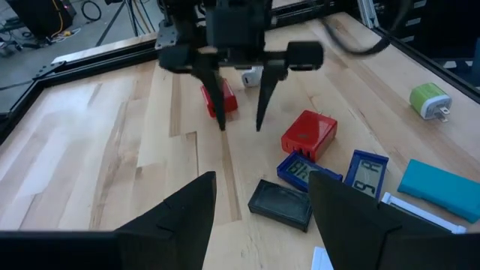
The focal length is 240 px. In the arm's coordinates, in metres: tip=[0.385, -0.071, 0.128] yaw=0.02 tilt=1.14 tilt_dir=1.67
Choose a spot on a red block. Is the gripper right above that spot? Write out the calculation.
Red block: pixel (309, 133)
Spot straight below the gripper: below the picture
Error right in the picture: about 0.048 m
Error up in the picture: about 0.140 m
Picture right, in the arm's axes = (cos(yaw), sin(yaw)) = (cos(0.02), sin(0.02)) = (1.000, 0.020)
Picture up, in the arm's axes = (-sin(yaw), cos(yaw)) = (-0.020, 1.000)
Move = error right * picture right + error up * picture up = 0.048 * (1.000, 0.020) + 0.140 * (-0.020, 1.000) = (0.045, 0.141) m
New position = tip + move = (0.385, -0.071) + (0.045, 0.141) = (0.430, 0.070) m
Length of the move = sqrt(0.045^2 + 0.141^2) = 0.148 m
Lined up (within 0.02 m)? 0.148 >= 0.02, so no
